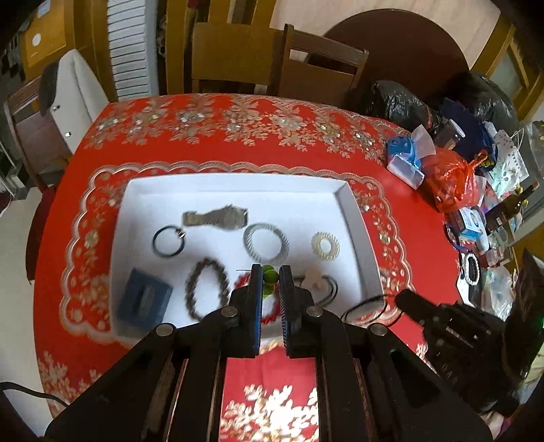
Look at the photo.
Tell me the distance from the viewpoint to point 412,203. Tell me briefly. Roughly 40.2 centimetres.
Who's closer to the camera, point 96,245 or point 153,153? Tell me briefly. It's point 96,245.
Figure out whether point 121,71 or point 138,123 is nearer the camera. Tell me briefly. Point 138,123 is nearer the lens.
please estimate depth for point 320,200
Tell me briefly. I'd estimate 33.2 centimetres.
